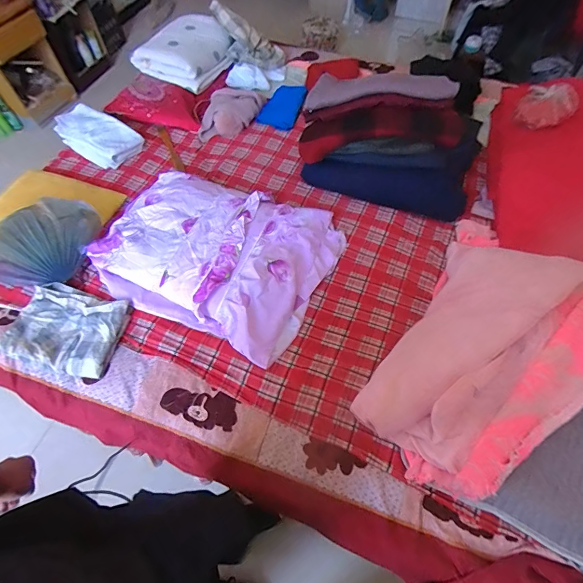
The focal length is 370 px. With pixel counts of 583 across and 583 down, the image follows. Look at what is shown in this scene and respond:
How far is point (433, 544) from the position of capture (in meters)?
0.825

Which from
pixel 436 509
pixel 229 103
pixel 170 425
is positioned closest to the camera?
pixel 436 509

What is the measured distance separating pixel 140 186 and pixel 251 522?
4.246 ft

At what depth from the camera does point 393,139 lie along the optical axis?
4.076 feet

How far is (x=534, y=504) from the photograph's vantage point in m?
0.821

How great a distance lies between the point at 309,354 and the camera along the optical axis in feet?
3.437

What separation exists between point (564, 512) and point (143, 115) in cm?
195.5

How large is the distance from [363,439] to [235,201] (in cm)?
82.6

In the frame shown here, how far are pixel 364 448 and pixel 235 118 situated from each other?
138.3 centimetres

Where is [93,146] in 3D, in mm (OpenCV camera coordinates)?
(-811, -595, 1525)

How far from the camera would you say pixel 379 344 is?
3.503ft

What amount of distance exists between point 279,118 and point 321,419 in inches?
50.92

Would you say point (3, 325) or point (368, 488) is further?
point (3, 325)

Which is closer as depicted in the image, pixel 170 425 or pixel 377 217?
pixel 170 425

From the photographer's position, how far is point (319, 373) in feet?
3.339

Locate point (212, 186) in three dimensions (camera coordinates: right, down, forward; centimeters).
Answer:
(-28.0, -37.1, 131.2)

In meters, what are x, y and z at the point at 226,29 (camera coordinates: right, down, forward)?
(-0.306, -1.237, 1.751)

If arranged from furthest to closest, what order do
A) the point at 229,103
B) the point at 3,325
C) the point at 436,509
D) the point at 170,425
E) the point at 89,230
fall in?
the point at 229,103, the point at 89,230, the point at 3,325, the point at 170,425, the point at 436,509

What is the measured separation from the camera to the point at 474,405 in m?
0.902

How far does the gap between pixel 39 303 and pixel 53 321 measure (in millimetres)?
75

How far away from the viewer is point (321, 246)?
121.1cm

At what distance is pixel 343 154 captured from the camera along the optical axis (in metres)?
1.288

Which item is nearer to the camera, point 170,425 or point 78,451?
point 170,425
